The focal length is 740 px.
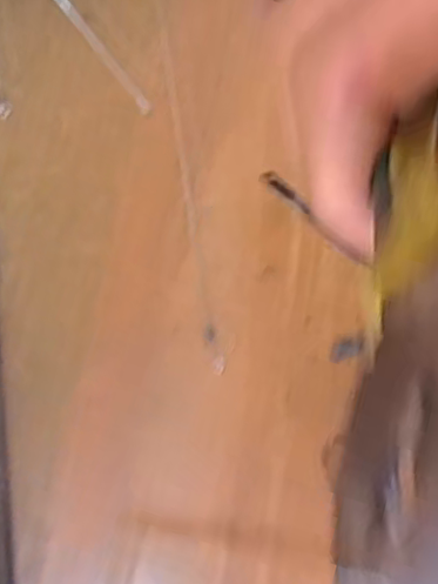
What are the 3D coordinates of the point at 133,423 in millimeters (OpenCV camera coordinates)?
(-25, 38, 223)

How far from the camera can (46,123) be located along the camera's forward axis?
0.830 ft

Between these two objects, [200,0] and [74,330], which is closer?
[74,330]

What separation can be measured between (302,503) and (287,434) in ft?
0.06

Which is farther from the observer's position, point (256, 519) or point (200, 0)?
point (200, 0)

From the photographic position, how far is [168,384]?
8.84 inches

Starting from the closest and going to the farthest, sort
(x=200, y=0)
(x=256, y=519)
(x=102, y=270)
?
(x=256, y=519)
(x=102, y=270)
(x=200, y=0)

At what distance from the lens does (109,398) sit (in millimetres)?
225

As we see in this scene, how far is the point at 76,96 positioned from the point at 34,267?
0.204 feet

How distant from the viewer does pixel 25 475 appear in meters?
0.22

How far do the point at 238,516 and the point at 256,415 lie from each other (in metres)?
0.03

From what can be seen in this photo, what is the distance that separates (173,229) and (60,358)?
2.07 inches

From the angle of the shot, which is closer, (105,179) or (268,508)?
(268,508)

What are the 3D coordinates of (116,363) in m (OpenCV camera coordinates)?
(-0.031, 0.021, 0.228)

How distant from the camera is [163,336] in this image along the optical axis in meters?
0.23

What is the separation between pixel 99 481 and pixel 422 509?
0.489ft

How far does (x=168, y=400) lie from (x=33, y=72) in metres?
0.12

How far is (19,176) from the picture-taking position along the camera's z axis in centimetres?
24.9

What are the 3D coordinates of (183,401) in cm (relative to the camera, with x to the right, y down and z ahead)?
(-1.0, 3.2, 22.3)

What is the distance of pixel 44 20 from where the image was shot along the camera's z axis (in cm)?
26.2

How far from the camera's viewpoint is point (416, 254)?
0.362 ft

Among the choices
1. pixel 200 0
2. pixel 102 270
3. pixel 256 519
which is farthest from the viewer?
pixel 200 0

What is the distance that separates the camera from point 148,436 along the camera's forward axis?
221 mm
